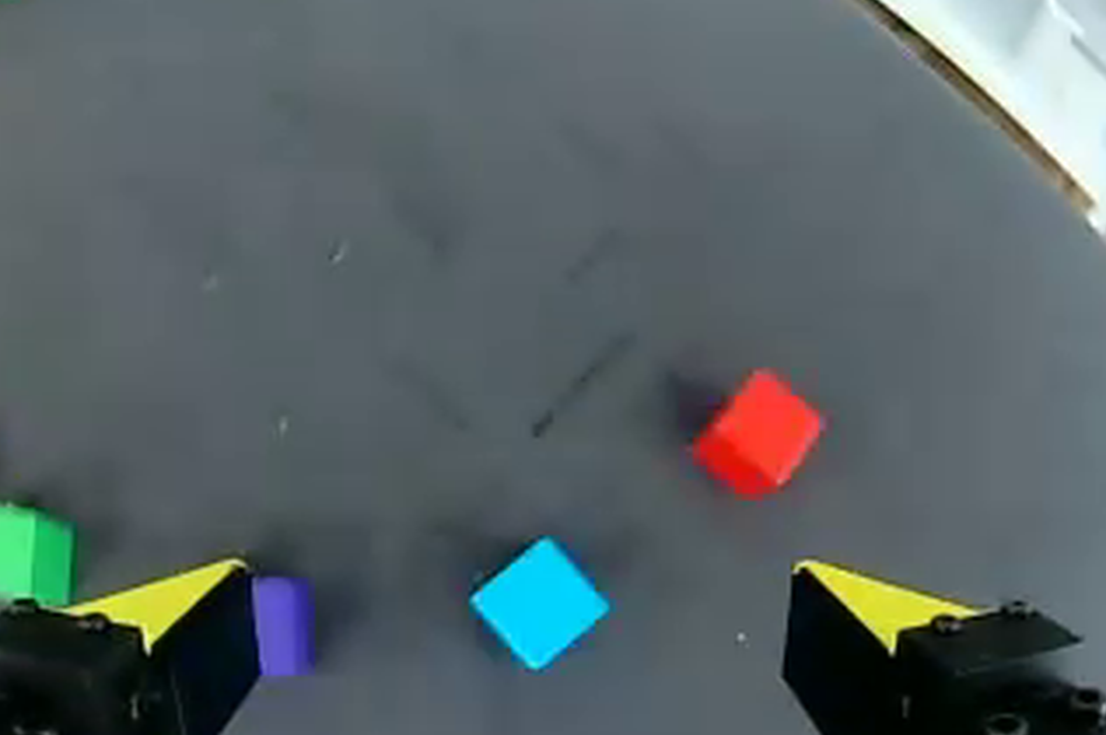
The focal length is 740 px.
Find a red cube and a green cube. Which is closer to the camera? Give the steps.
Red cube: at (761, 435), depth ≈ 24.1 cm
Green cube: at (15, 547), depth ≈ 18.7 cm
Comparison: 18.7 < 24.1
Closer to the camera: green cube
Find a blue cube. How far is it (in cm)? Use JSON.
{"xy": [537, 603], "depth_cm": 20.7}
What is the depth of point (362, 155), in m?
0.30
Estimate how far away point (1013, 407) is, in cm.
29.3
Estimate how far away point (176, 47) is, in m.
0.32
